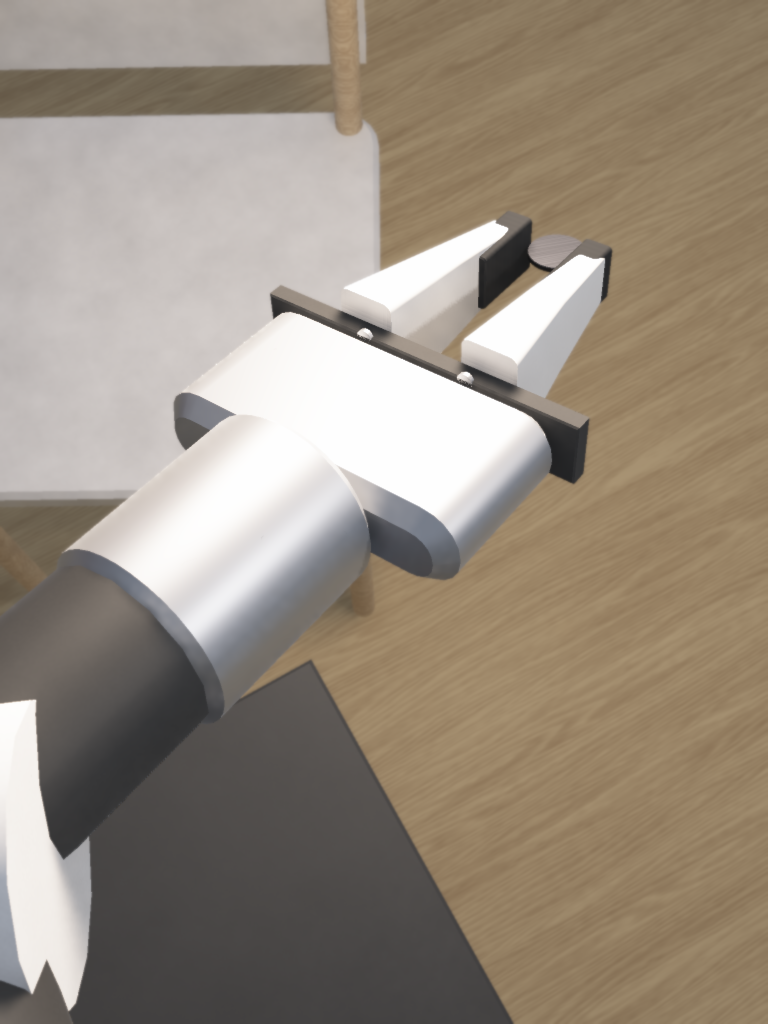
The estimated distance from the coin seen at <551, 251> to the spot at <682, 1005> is one hundred twenty-three centimetres.
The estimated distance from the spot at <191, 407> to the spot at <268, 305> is eighty-seven centimetres.
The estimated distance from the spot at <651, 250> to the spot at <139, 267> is eighty-two centimetres.
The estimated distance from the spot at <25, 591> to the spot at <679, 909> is eighty-nine centimetres.
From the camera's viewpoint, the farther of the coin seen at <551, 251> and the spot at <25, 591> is the spot at <25, 591>.
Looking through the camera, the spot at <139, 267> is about one hundred twenty centimetres away.
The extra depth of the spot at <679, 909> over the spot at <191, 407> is one hundred ten centimetres.
